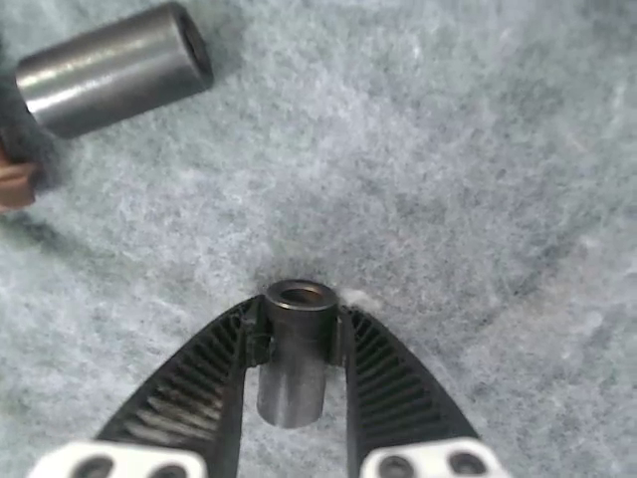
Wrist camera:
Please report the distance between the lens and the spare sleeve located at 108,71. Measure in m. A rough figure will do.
From the viewpoint of this photo, the spare sleeve located at 108,71 is 0.09 meters away.
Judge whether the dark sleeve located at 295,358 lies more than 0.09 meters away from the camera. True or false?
True
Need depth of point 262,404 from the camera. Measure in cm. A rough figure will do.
Looking through the camera, point 262,404 is about 12 centimeters away.
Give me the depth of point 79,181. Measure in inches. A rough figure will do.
The z-distance from the camera to point 79,181 is 4 inches.
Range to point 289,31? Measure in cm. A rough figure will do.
Point 289,31 lies at roughly 10 centimeters from the camera.
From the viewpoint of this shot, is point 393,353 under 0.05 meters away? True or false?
False
